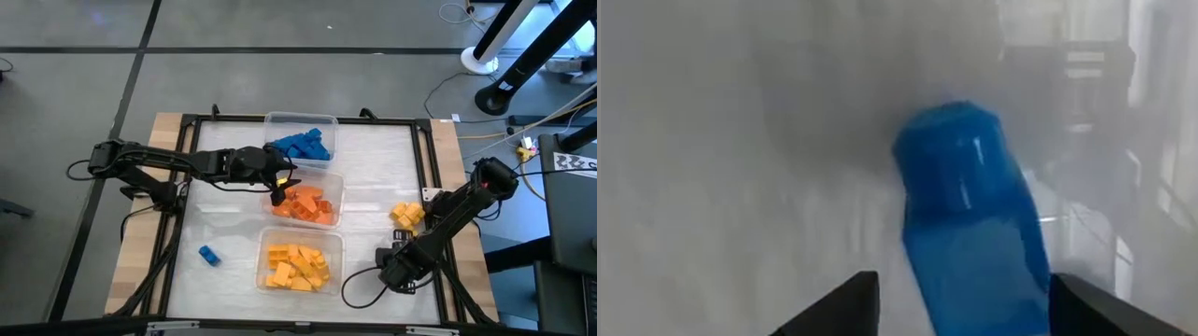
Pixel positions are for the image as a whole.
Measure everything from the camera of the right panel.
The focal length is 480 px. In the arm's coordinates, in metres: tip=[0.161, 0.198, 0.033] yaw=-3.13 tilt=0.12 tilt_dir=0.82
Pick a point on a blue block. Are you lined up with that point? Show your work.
Blue block: at (962, 247)
Spot straight below the gripper: (971, 264)
Error right in the image ≈ -0.002 m
Error up in the image ≈ 0.005 m
Image right, in the arm's axes = (cos(yaw), sin(yaw)) = (cos(-3.13), sin(-3.13)) = (-1.000, -0.012)
Image up, in the arm's axes = (-sin(yaw), cos(yaw)) = (0.012, -1.000)
Move = error right * image right + error up * image up = -0.002 * (-1.000, -0.012) + 0.005 * (0.012, -1.000) = (0.002, -0.005) m
New position = tip + move = (0.161, 0.198) + (0.002, -0.005) = (0.163, 0.193) m
Distance to move = sqrt(0.002^2 + (-0.005)^2) = 0.005 m
Lined up (within 0.02 m)? 0.005 < 0.02, so yes
